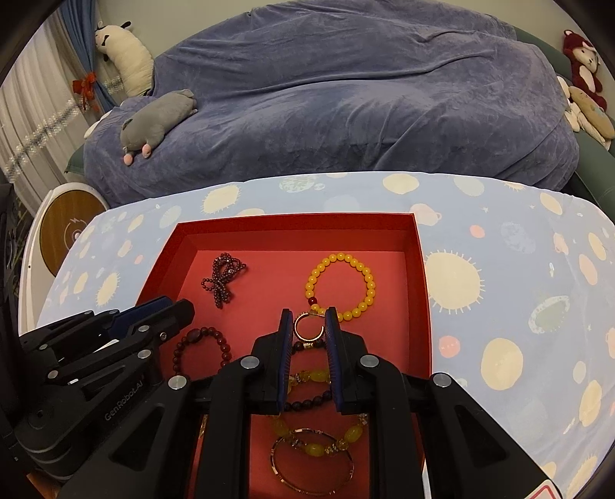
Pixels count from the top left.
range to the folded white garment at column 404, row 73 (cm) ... No folded white garment in view.
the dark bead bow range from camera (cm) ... 23.0
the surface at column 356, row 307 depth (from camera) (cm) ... 19.4
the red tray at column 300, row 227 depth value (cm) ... 21.4
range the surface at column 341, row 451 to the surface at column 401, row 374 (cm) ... 11.3
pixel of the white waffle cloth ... Not visible.
